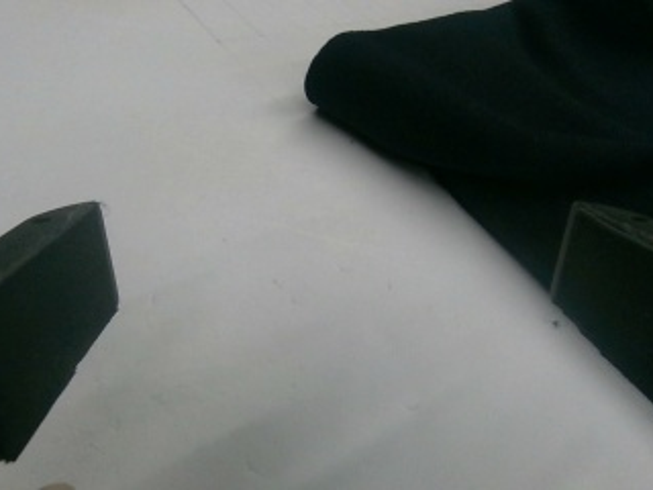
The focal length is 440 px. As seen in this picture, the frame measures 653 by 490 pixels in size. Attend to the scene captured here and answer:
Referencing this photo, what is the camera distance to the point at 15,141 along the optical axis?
0.18 meters

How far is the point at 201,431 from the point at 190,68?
0.642ft

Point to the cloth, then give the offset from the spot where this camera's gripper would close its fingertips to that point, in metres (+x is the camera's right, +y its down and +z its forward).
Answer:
(543,113), offset (0.100, -0.057, 0.101)

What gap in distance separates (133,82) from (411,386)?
7.77 inches

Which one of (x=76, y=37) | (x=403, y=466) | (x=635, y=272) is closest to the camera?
(x=635, y=272)

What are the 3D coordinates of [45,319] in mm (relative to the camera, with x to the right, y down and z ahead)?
(-44, 12, 67)

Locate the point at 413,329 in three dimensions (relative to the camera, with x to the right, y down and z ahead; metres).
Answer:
(0.030, 0.029, 0.154)

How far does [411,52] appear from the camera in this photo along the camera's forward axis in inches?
8.60

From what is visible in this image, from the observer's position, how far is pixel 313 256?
16.8cm

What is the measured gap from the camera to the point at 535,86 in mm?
220

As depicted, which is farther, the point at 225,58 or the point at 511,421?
the point at 225,58

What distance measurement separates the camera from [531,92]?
0.712ft

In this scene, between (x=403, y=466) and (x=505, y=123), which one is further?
(x=505, y=123)

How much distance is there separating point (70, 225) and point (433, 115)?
15.3 centimetres

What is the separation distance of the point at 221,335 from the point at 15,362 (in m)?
0.08

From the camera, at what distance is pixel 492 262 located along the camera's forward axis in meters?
0.18

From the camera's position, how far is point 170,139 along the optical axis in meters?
0.20

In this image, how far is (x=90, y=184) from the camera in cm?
17.2
